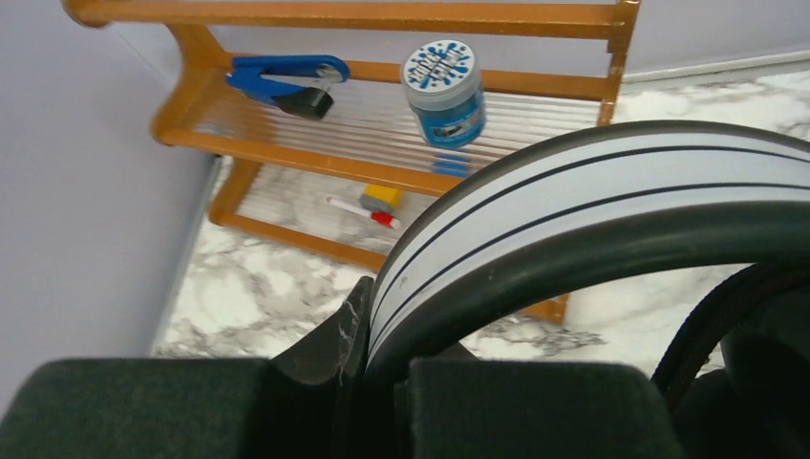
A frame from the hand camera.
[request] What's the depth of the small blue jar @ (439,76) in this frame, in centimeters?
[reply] 32.6 centimeters
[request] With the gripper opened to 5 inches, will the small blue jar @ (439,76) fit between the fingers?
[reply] yes
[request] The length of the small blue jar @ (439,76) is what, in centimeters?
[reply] 8.9 centimeters
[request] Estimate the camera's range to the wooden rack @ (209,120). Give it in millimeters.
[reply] 513 millimeters
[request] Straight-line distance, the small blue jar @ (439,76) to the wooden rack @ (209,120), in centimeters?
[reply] 33.2 centimeters
